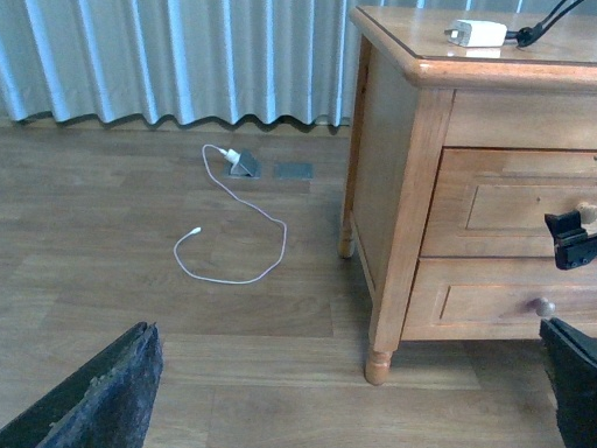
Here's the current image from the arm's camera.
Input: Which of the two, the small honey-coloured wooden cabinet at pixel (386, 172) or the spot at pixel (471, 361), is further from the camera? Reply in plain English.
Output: Between the small honey-coloured wooden cabinet at pixel (386, 172) and the spot at pixel (471, 361), the one lying at greater depth is the spot at pixel (471, 361).
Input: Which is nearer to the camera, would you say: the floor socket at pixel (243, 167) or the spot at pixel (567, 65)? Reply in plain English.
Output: Checking the floor socket at pixel (243, 167) against the spot at pixel (567, 65), the one with less depth is the spot at pixel (567, 65).
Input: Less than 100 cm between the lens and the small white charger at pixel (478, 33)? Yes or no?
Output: Yes.
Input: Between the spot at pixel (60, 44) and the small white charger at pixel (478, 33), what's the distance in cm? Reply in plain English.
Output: The estimated distance from the small white charger at pixel (478, 33) to the spot at pixel (60, 44) is 154.0 cm.
